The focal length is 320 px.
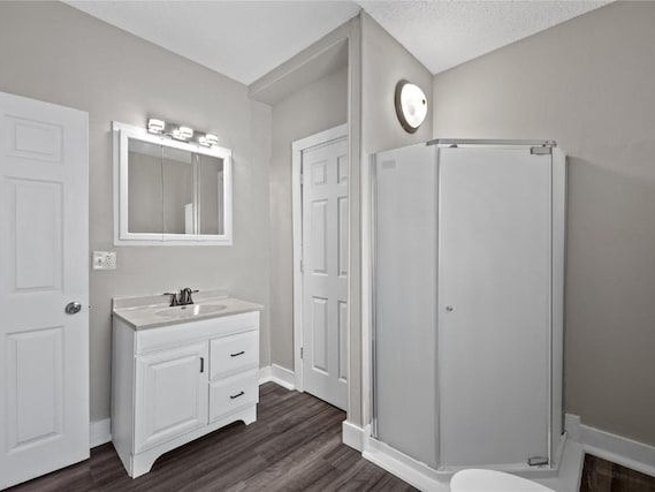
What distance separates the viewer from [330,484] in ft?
5.52

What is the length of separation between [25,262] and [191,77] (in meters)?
1.66

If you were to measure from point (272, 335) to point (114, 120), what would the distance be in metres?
2.09

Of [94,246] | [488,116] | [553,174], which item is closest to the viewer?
[553,174]

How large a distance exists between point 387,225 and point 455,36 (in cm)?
148

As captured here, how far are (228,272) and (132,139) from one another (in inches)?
45.9

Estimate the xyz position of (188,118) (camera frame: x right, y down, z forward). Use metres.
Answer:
(-1.06, -0.97, 2.46)

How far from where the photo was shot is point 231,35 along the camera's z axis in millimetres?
2200

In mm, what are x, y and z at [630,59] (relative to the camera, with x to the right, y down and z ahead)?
(1783, -1097, 1815)

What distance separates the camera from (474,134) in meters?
2.47

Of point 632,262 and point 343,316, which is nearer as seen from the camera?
point 632,262

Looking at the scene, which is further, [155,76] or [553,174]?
[155,76]

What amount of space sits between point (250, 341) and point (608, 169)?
8.32ft

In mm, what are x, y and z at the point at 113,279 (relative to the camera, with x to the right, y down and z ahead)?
(-1380, 216, 2105)

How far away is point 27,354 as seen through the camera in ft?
5.70

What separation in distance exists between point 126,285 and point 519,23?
3.13 meters

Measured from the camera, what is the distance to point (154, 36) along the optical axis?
2221 mm

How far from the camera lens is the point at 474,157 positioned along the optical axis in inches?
64.9

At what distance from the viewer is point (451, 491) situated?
954mm

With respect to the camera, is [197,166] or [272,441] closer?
[272,441]

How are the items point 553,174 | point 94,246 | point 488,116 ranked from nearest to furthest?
point 553,174, point 94,246, point 488,116

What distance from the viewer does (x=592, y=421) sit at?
193 cm

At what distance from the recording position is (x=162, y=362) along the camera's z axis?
1.85m
